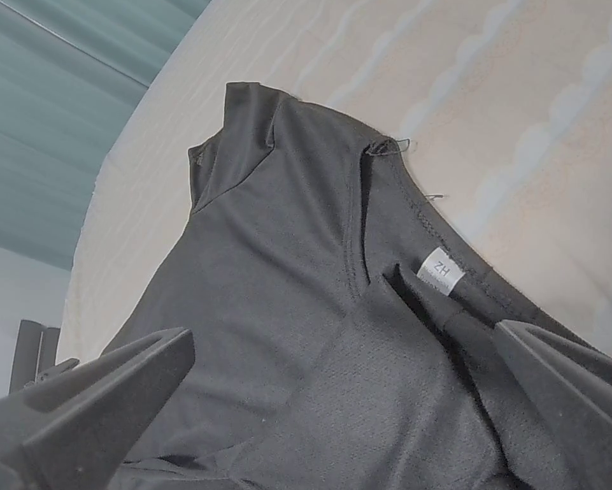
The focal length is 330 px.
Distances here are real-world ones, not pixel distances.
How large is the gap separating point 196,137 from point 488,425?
0.493m

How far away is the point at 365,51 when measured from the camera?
24.0cm

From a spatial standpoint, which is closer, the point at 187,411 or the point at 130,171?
the point at 187,411

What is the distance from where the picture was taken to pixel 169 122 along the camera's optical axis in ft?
2.147

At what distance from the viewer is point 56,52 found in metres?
1.190

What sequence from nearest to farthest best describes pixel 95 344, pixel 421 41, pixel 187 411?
1. pixel 421 41
2. pixel 187 411
3. pixel 95 344

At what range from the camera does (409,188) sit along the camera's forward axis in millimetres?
175

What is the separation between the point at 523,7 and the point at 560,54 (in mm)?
49

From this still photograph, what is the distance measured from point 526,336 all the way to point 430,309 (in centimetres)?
6.3

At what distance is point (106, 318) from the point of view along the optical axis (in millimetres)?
562

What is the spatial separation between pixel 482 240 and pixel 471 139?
0.056 metres

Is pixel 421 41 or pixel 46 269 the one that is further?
pixel 46 269

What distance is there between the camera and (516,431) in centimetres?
10.7

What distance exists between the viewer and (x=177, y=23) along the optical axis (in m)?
1.265

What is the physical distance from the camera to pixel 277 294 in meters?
0.235

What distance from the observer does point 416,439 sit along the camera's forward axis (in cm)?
13.1

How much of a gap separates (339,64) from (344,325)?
21.9 centimetres

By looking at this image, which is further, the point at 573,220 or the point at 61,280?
the point at 61,280

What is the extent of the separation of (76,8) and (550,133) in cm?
178.4

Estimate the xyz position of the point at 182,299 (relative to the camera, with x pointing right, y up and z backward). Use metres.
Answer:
(-0.126, -0.058, -0.338)

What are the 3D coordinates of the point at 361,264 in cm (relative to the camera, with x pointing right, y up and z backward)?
(3.2, -1.2, -19.0)

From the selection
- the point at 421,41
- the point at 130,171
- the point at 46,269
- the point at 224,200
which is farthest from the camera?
the point at 46,269

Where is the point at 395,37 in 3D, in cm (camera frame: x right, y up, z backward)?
(7.0, 16.0, -21.8)
